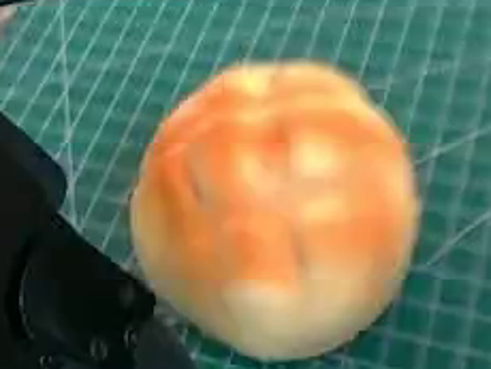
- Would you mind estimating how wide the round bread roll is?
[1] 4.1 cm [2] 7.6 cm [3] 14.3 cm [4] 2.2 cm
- 2
